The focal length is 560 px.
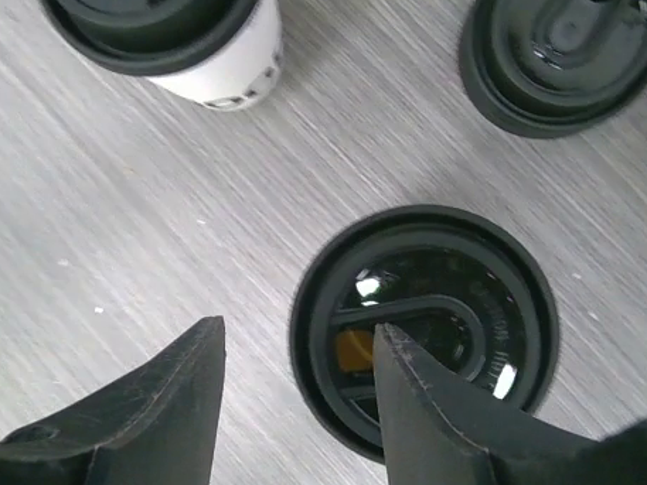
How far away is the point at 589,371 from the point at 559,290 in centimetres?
4.4

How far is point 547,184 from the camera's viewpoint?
0.288m

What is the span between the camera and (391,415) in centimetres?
11.3

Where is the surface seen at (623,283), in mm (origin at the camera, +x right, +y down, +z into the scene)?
(152, 21, 282)

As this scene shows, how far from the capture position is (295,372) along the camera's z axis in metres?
0.184

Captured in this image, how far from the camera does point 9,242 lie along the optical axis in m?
0.318

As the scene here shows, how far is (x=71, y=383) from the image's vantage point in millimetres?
311

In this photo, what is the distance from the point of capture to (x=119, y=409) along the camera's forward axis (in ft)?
0.277

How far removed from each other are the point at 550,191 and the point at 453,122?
2.39 inches

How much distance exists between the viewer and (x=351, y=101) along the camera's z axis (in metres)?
0.300

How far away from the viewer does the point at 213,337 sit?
130 mm

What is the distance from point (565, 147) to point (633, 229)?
0.053 meters

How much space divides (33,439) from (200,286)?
0.238m

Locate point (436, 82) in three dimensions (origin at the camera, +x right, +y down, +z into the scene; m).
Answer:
(0.059, -0.083, 0.296)

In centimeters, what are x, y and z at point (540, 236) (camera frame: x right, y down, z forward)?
(11.1, -0.3, 28.7)

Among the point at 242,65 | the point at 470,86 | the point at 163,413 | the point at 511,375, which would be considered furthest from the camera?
the point at 470,86

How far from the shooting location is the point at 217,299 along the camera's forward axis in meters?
0.304

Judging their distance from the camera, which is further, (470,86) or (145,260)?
(145,260)

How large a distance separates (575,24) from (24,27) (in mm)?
295

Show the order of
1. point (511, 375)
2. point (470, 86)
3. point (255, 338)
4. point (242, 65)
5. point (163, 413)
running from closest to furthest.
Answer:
point (163, 413) → point (511, 375) → point (242, 65) → point (470, 86) → point (255, 338)

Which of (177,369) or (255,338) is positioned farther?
(255,338)

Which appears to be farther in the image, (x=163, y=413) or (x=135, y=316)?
(x=135, y=316)
